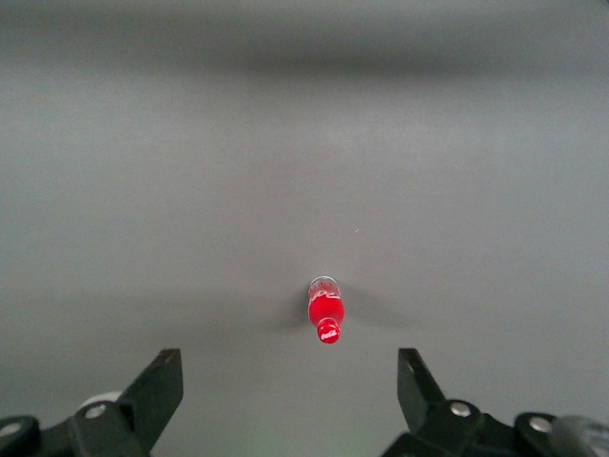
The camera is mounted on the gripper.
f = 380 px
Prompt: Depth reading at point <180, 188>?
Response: Maybe 61.6 centimeters.

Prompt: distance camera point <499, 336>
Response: I'd estimate 66.1 centimeters.

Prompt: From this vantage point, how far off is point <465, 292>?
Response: It's about 64.5 centimeters away.

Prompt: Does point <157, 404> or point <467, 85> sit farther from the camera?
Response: My answer is point <467, 85>.

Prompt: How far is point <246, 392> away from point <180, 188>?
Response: My estimate is 37.7 centimeters.

